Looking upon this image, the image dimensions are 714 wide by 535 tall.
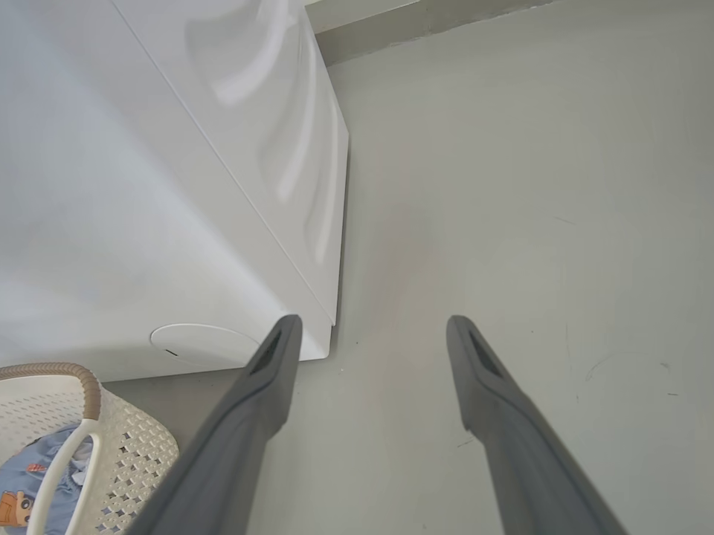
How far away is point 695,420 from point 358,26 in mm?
831

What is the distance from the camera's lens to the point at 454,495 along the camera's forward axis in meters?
0.29

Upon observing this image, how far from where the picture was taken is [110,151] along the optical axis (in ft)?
0.57

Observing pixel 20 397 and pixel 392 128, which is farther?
pixel 392 128

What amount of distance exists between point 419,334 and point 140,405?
34.4 centimetres

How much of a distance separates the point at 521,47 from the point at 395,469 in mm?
731

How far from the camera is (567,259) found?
38.5cm

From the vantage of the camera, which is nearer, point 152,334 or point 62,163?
point 62,163

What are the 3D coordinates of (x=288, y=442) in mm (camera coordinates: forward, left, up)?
(360, 67, -172)

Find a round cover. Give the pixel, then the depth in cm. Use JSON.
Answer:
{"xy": [198, 344], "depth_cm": 35.5}

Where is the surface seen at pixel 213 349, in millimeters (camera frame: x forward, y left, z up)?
(367, 143, -82)

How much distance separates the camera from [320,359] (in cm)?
40.3

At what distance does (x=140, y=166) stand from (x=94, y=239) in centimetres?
8.1

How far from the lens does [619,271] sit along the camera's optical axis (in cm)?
36.0

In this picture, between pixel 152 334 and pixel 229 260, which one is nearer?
pixel 229 260

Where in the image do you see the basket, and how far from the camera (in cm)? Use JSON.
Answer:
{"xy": [132, 446], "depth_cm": 31.4}

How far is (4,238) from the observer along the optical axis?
230 mm

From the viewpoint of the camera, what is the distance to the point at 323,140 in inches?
18.59

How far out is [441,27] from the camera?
2.457 ft
